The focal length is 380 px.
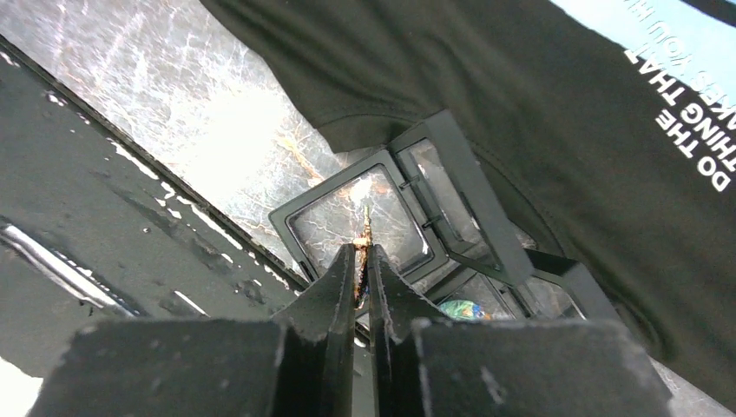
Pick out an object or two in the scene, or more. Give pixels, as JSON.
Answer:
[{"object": "brooch", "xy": [366, 226]}, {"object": "open clear case", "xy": [330, 221]}]

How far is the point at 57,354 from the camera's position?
18.2 centimetres

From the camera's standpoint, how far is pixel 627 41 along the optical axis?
21.0 centimetres

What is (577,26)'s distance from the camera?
0.677 ft

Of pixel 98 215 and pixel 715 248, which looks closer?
pixel 98 215

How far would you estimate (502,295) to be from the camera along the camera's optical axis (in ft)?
0.67

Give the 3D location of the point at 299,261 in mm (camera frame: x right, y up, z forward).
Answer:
(-34, -26, 190)

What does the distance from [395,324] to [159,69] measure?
181mm

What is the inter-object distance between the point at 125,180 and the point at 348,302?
15.6 cm

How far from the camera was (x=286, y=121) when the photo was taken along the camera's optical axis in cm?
19.4

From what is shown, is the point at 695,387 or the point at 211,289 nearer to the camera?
the point at 211,289

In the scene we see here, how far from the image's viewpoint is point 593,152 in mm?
206

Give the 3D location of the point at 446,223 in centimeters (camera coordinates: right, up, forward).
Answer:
(4.1, -0.7, 19.3)

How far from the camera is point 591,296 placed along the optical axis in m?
0.14

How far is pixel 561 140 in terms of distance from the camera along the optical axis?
0.20 meters

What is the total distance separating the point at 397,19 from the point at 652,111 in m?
0.15

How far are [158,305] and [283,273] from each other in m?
0.07

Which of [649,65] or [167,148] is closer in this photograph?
[167,148]
